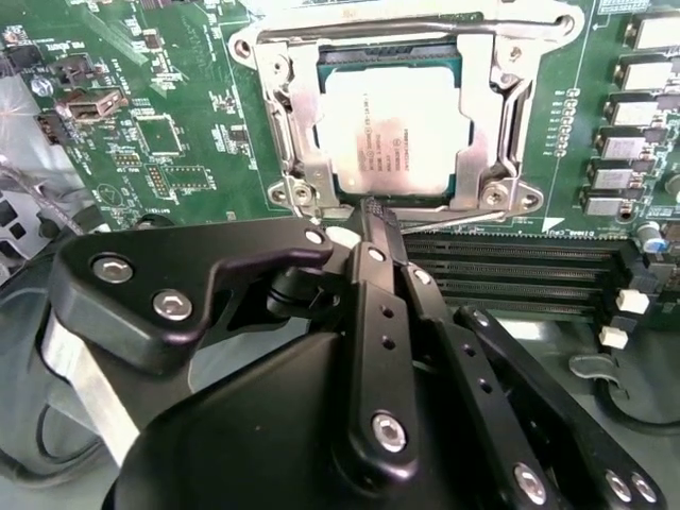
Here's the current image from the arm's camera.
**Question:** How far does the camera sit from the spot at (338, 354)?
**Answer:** I'd say 85 mm.

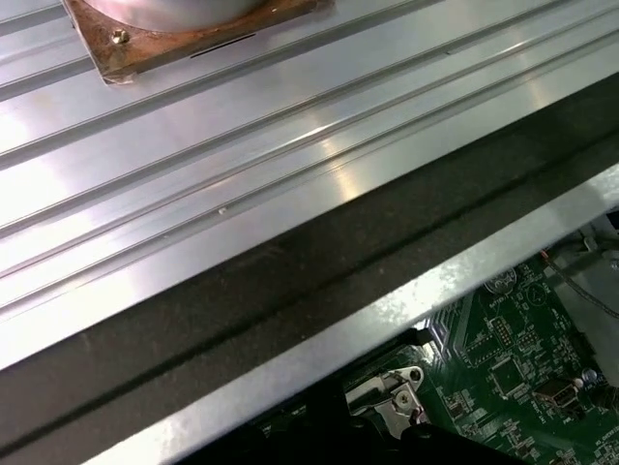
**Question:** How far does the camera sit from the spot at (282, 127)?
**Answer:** I'd say 236 mm.

